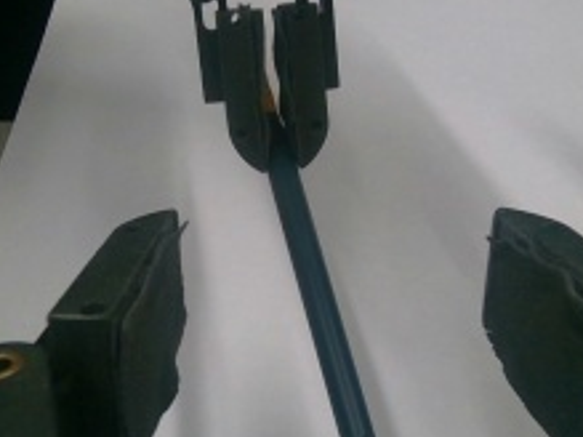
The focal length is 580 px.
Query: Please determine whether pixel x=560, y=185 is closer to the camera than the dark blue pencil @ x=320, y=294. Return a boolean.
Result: false
